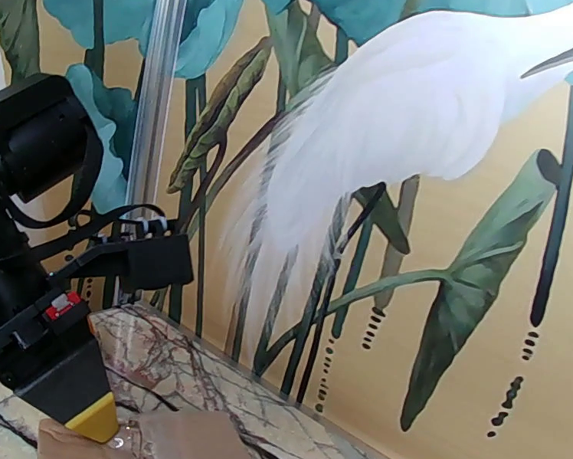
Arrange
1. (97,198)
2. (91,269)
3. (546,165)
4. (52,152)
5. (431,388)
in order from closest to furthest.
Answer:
(52,152), (91,269), (546,165), (431,388), (97,198)

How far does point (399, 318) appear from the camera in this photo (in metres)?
0.58

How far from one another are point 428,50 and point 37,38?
1.649 ft

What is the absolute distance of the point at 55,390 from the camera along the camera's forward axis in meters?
0.26

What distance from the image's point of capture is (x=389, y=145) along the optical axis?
57.5cm

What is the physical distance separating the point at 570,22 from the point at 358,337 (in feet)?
1.48

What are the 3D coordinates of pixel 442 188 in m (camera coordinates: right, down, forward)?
(0.171, -0.047, 0.542)

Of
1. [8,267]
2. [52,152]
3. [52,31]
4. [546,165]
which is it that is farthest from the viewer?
[52,31]

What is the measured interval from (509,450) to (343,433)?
22.2 centimetres

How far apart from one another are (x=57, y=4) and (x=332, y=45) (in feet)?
1.24

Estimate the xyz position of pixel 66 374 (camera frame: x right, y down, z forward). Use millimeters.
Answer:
(-124, 81, 265)

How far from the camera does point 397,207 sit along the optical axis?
57.7 cm

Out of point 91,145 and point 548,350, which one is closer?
point 91,145

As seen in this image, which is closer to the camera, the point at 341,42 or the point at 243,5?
the point at 341,42

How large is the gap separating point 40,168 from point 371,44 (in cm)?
42.7

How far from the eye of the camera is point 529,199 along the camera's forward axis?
1.585 feet

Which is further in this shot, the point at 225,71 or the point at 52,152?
the point at 225,71

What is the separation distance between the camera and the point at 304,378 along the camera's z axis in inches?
26.52

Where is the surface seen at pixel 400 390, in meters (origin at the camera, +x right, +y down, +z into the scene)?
(0.141, 0.188, 0.587)

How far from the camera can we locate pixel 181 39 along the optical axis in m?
0.76

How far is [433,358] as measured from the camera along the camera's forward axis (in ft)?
1.83

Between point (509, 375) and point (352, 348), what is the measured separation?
0.20 metres

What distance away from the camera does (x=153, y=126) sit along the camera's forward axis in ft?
2.60
